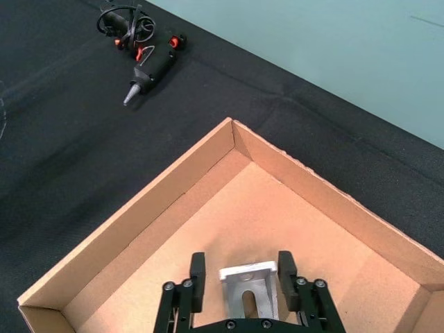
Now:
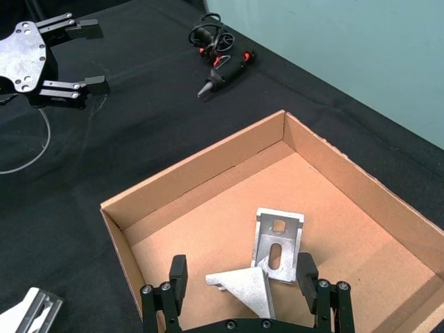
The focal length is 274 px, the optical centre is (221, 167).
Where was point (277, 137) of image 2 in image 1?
[228, 147]
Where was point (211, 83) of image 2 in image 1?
[137, 85]
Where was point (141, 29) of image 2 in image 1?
[36, 15]
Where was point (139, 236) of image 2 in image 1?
[85, 313]
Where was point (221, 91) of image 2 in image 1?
[152, 92]
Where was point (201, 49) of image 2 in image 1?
[117, 41]
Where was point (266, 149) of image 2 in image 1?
[218, 163]
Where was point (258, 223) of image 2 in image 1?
[224, 284]
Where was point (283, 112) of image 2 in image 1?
[230, 120]
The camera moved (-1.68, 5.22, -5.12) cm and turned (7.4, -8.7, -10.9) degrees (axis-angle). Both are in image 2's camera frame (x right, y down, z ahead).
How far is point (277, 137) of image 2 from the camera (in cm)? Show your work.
Same point in image 1: (228, 147)
Lens distortion: small
With the camera's turn undone = (228, 147) rotated by (-7.4, 8.7, 10.9) degrees = (270, 188)
Disparity in y = 188 - 137 = 51 px
Pixels from centre = 188 - 167 = 21 px
Depth = (focal length · move down - pixels from centre · move ahead) / disparity = (274 · 5.22 - 21 · (-5.12)) / 51 = (1430.28 - (-107.52)) / 51 = 1537.8 / 51 = 30.2 cm
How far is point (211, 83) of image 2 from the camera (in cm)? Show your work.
Same point in image 1: (137, 85)
Lens distortion: small
With the camera's turn undone = (137, 85) rotated by (-7.4, 8.7, 10.9) degrees = (195, 114)
Disparity in y = 114 - 83 = 31 px
Pixels from centre = 114 - 167 = -53 px
Depth = (focal length · move down - pixels from centre · move ahead) / disparity = (274 · 5.22 - (-53) · (-5.12)) / 31 = (1430.28 - 271.36) / 31 = 1158.92 / 31 = 37.4 cm
